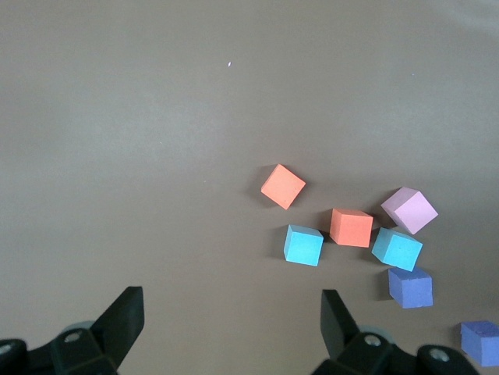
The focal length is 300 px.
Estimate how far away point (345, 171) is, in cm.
61.7
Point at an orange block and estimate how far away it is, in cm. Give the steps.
Pixel: (283, 185)
Endpoints: (269, 177), (296, 196)
Apparent size = sqrt((296 - 269)**2 + (196 - 177)**2) = 33 px
Physical size ~ 6.1 cm
Depth = focal length * physical size / apparent size = 300 * 6.1 / 33 = 55.5 cm
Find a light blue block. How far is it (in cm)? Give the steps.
Pixel: (304, 241)
Endpoints: (286, 242), (320, 248)
Apparent size = sqrt((320 - 286)**2 + (248 - 242)**2) = 35 px
Physical size ~ 6.7 cm
Depth = focal length * physical size / apparent size = 300 * 6.7 / 35 = 57.4 cm
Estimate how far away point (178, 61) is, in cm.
59.4
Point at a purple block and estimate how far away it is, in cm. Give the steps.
Pixel: (408, 206)
Endpoints: (396, 193), (423, 226)
Apparent size = sqrt((423 - 396)**2 + (226 - 193)**2) = 43 px
Physical size ~ 8.0 cm
Depth = focal length * physical size / apparent size = 300 * 8.0 / 43 = 55.8 cm
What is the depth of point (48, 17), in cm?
58.7
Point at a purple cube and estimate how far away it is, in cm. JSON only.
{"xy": [479, 335], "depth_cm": 60.1}
